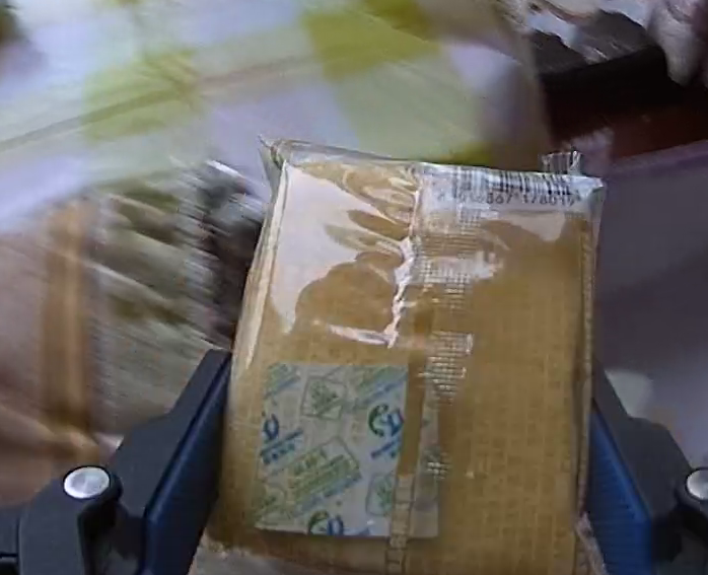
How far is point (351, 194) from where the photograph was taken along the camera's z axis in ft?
0.38

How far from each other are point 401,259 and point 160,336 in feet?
0.29

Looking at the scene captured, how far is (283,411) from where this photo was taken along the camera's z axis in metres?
0.10

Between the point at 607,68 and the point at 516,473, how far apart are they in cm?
116.7

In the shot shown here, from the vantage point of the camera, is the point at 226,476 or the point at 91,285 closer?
the point at 226,476

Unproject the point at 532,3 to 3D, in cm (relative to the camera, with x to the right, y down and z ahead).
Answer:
(32.6, -51.8, 103.1)

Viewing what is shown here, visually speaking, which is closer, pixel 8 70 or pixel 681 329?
pixel 8 70

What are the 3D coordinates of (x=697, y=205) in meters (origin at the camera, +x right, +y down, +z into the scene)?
(0.189, -0.041, 0.306)

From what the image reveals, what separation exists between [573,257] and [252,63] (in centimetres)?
21.4

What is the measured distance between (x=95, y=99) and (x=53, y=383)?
0.17m

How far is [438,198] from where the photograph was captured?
11.5cm

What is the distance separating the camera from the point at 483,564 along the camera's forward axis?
85 millimetres

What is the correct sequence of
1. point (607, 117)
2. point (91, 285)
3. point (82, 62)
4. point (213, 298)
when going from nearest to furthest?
point (91, 285) < point (213, 298) < point (82, 62) < point (607, 117)

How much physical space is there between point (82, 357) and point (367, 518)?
0.324 feet

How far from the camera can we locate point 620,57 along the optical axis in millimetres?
1054

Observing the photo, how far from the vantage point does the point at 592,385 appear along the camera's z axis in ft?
0.33

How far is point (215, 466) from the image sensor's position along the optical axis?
9.6 centimetres

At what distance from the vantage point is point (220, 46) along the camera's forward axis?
0.28 metres

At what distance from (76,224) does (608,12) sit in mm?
1208

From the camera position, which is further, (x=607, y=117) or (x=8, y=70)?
(x=607, y=117)

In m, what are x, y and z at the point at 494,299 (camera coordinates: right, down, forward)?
(0.024, 0.002, 0.104)

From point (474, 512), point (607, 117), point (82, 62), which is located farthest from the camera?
point (607, 117)

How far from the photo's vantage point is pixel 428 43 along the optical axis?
10.71 inches
